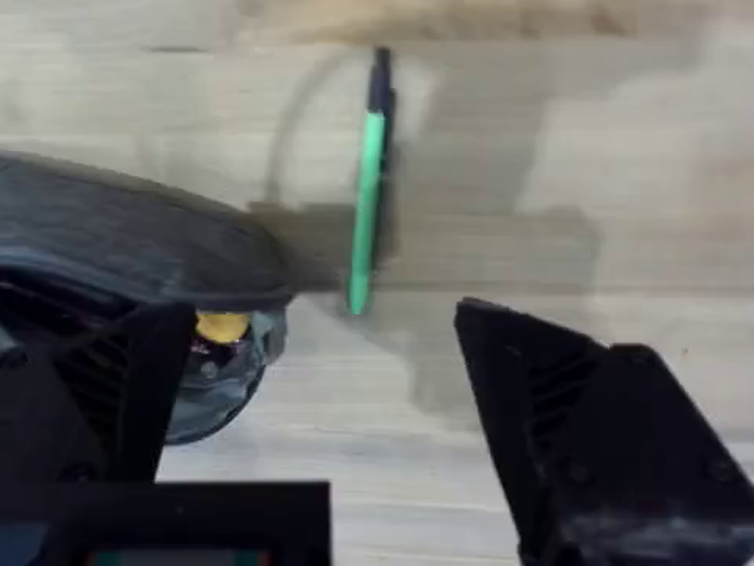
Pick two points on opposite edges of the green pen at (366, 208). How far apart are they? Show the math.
True span: about 14.3 cm
Opposite edges: (355, 314), (385, 49)
Span in pixels = sqrt((385 - 355)^2 + (314 - 49)^2) = 267 px
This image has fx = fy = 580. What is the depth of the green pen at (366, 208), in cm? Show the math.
Depth = focal length * true span / span in pixels = 580 * 14.3 / 267 = 31.1 cm
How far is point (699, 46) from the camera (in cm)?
28.3
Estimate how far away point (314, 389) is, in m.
0.356
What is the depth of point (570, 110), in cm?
29.7
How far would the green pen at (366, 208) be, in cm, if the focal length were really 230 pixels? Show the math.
Depth = focal length * true span / span in pixels = 230 * 14.3 / 267 = 12.3 cm
